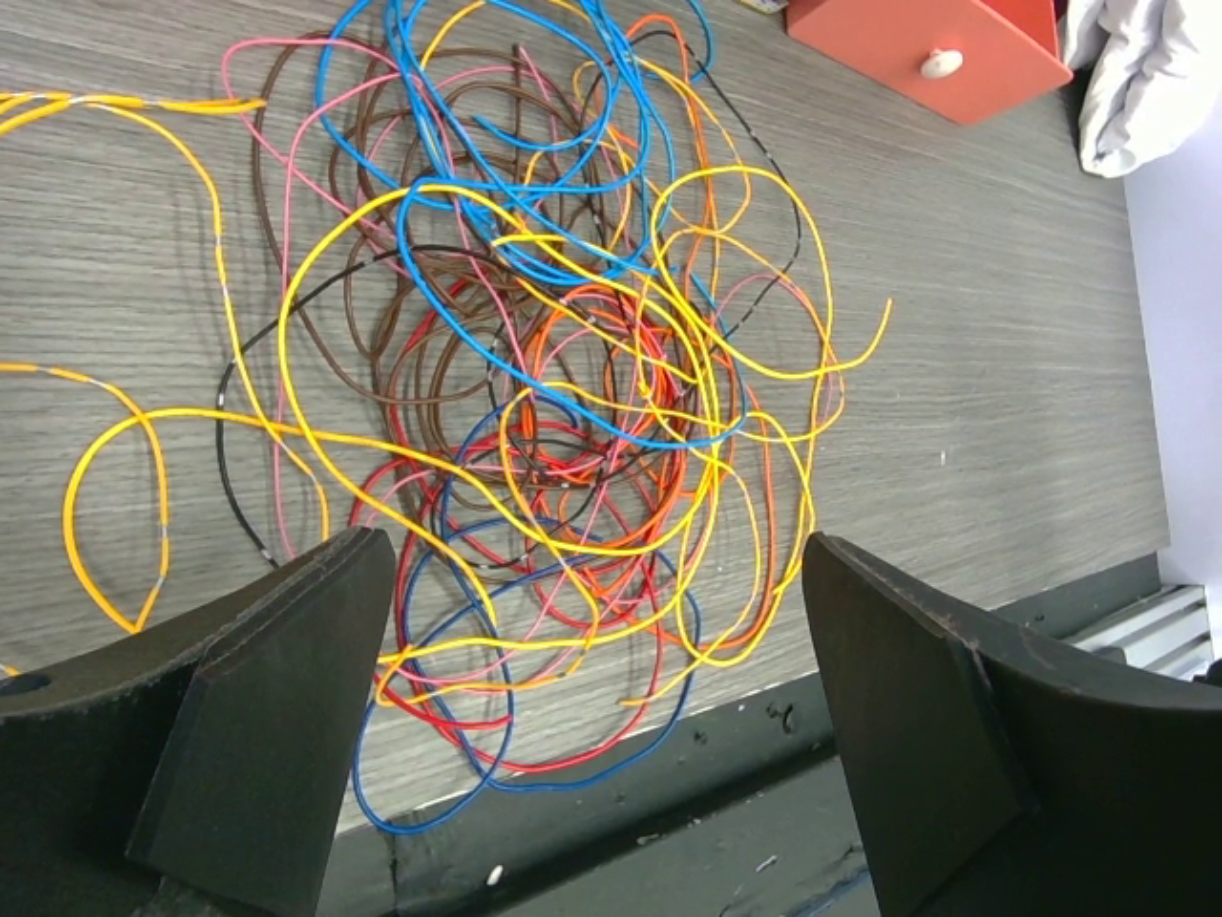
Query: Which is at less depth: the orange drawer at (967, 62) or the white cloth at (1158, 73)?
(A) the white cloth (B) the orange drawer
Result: (B)
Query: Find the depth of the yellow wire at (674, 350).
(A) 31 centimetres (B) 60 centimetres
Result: (A)
